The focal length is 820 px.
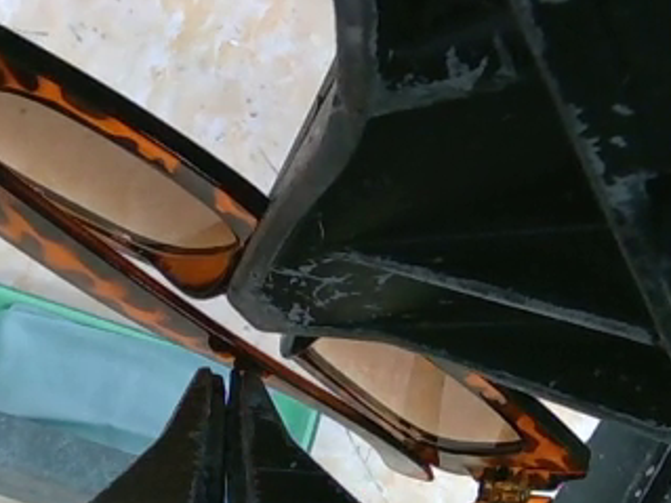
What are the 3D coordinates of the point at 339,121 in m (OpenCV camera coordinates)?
(0.000, -0.013, 0.083)

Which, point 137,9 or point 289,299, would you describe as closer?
point 289,299

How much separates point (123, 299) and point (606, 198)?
97mm

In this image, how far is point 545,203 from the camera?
101mm

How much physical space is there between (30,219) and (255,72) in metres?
0.29

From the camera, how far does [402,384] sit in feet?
0.55

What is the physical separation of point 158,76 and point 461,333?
30.4cm

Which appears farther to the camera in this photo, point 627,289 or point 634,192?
point 627,289

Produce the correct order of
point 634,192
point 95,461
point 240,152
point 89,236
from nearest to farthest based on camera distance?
point 634,192 < point 89,236 < point 95,461 < point 240,152

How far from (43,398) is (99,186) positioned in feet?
0.78

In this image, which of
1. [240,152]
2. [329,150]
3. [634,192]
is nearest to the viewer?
[634,192]

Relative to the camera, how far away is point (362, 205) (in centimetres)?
11.1

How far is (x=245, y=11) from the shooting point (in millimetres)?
415

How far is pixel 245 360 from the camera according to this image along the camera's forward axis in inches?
6.01

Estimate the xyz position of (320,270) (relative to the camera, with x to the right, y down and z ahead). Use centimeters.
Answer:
(-0.3, 0.3, 12.8)

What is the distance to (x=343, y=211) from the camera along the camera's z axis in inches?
4.46

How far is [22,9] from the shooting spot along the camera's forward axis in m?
0.39

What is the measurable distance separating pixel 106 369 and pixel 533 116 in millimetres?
296

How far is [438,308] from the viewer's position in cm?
12.8

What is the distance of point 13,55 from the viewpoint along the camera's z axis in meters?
0.11

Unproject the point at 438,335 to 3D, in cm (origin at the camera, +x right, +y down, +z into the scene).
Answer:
(1.6, 1.3, 13.0)

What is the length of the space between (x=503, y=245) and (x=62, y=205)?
0.228 feet
